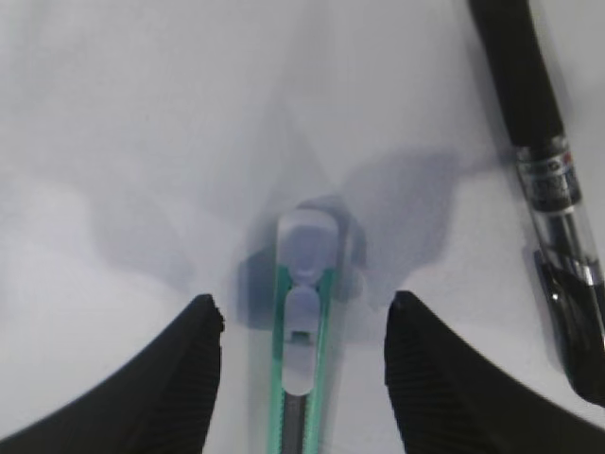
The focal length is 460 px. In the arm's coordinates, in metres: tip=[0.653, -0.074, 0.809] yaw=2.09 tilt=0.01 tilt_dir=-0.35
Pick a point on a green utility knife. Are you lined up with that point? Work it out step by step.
Green utility knife: pixel (301, 377)
Spot straight below the gripper: (299, 307)
Offset right in the image ~ 0.000 m
Offset up in the image ~ -0.020 m
Image right, in the arm's axes = (cos(yaw), sin(yaw)) = (cos(2.09), sin(2.09)) = (-0.496, 0.868)
Image up, in the arm's axes = (-sin(yaw), cos(yaw)) = (-0.868, -0.496)
Move = offset right * image right + offset up * image up = 0.000 * (-0.496, 0.868) + (-0.020) * (-0.868, -0.496) = (0.017, 0.010) m
Target = tip + move = (0.653, -0.074) + (0.017, 0.010) = (0.670, -0.064) m
Length of the move = sqrt(0.017**2 + 0.010**2) = 0.01972 m
Lined up (within 0.02 m)? 0.01972 < 0.02, so yes
